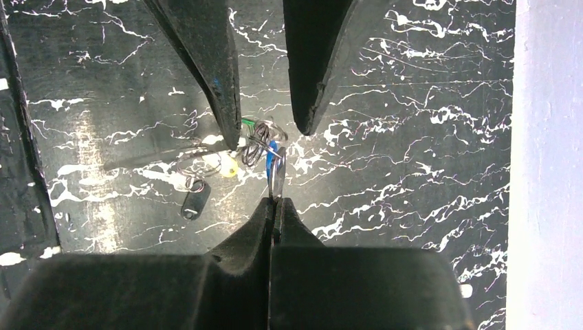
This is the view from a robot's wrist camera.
the point at (553, 152) depth value	51.0 cm
the point at (204, 102) distance to camera	33.2 cm
depth at the point at (64, 86)	28.2 cm
